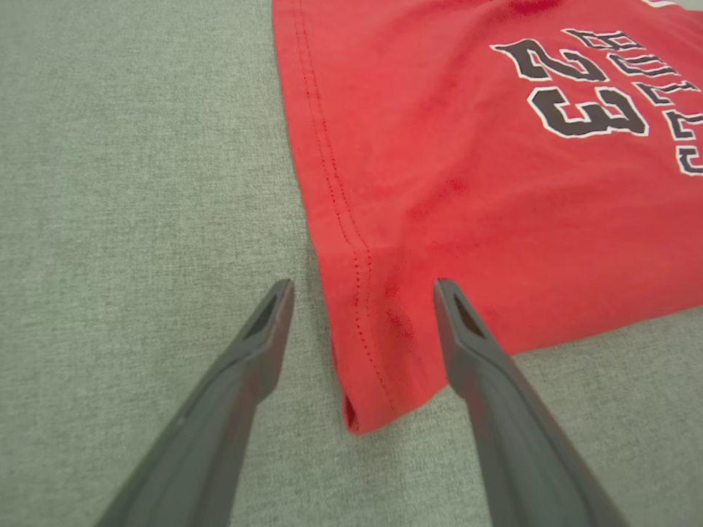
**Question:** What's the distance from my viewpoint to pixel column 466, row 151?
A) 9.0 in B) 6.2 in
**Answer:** B

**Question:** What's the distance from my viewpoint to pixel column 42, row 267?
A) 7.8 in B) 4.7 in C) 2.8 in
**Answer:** B

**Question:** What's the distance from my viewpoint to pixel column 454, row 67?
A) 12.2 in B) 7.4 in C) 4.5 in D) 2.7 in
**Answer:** B

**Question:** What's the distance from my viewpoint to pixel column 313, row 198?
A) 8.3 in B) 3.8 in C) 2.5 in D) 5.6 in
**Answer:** D

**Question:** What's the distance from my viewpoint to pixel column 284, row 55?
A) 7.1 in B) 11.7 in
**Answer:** A

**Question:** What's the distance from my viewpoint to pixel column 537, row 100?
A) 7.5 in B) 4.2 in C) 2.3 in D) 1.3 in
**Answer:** A

